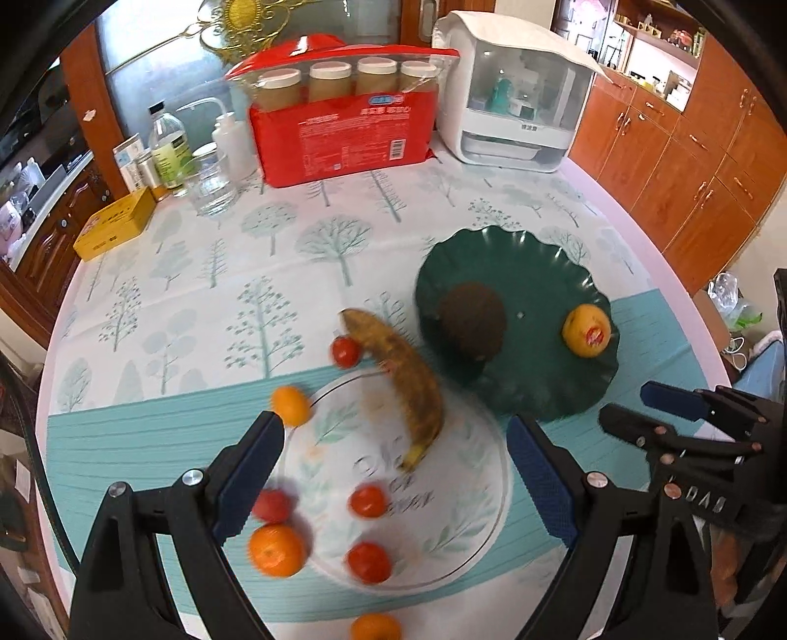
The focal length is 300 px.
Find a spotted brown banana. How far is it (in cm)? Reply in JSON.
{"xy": [404, 384], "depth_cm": 24.1}
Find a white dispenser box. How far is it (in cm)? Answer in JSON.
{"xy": [517, 89], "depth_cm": 35.2}
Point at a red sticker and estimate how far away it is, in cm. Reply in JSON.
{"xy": [597, 336], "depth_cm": 24.7}
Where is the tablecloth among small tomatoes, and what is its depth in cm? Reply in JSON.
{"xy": [328, 379], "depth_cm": 27.0}
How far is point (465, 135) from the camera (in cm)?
42.8
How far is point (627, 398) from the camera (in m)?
0.266
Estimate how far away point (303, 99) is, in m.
0.301
